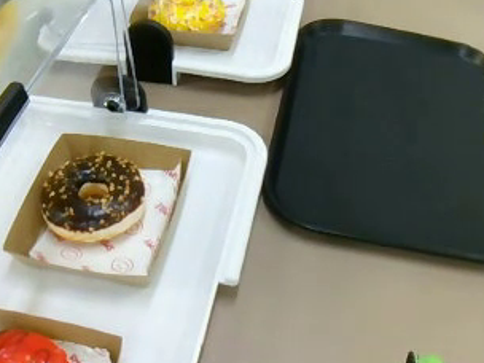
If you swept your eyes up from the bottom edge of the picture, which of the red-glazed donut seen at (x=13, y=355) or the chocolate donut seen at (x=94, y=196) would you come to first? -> the red-glazed donut
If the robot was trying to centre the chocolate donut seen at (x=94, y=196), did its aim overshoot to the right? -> yes
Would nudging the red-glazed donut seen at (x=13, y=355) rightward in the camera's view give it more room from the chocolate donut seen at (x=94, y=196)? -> no
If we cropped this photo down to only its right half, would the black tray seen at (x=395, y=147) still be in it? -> yes
